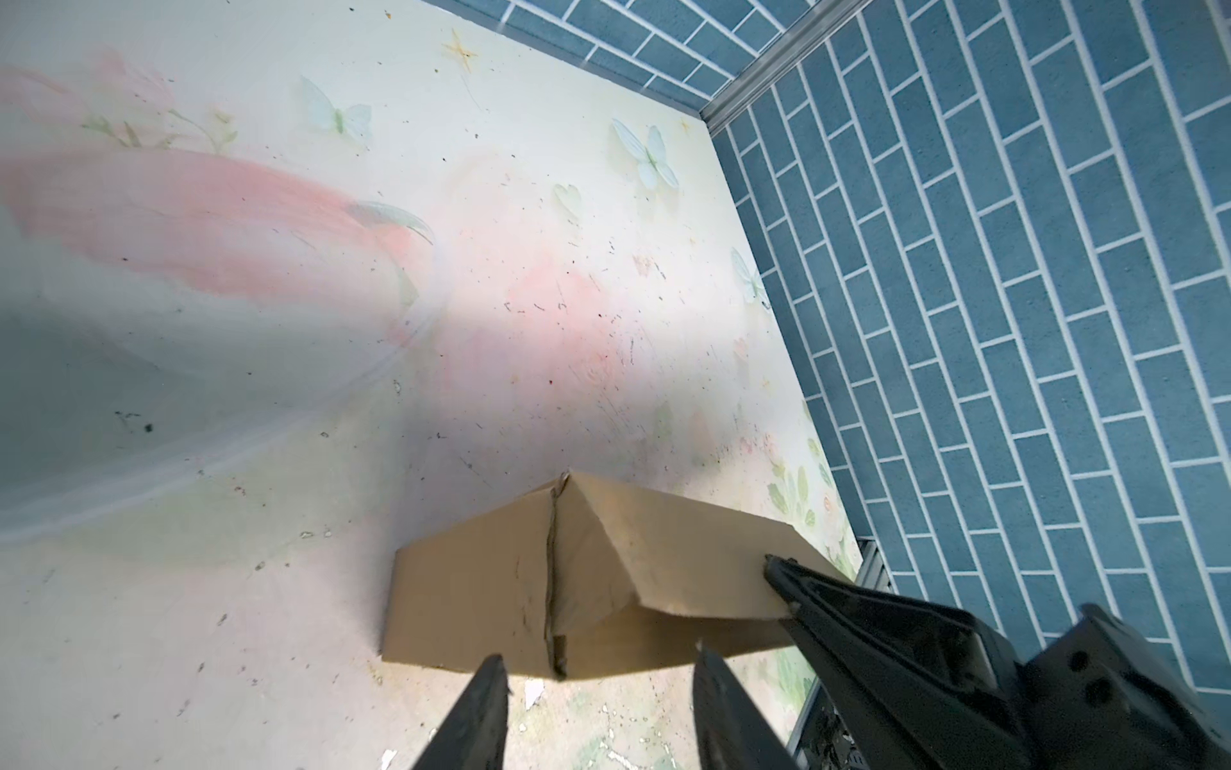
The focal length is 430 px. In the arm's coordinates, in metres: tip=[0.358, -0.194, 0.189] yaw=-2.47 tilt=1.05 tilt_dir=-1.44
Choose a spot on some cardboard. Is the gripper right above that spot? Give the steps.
Cardboard: at (587, 581)
Where the gripper would land: (354, 633)
Gap right in the image ≈ 0.013 m
Gap up in the image ≈ 0.018 m
Image right, in the arm's axes = (cos(yaw), sin(yaw)) = (cos(-2.47), sin(-2.47)) = (-0.783, -0.622)
Image up, in the arm's axes = (-sin(yaw), cos(yaw)) = (0.622, -0.783)
Move = gap right · image right + gap up · image up = 0.013 · (-0.783, -0.622) + 0.018 · (0.622, -0.783) = (0.001, -0.022) m
New position = tip + move = (0.358, -0.194) + (0.001, -0.022) = (0.359, -0.216) m
Distance to move = √(0.001² + (-0.022)²) = 0.022 m
Lined up (within 0.02 m)? 0.022 ≥ 0.02, so no
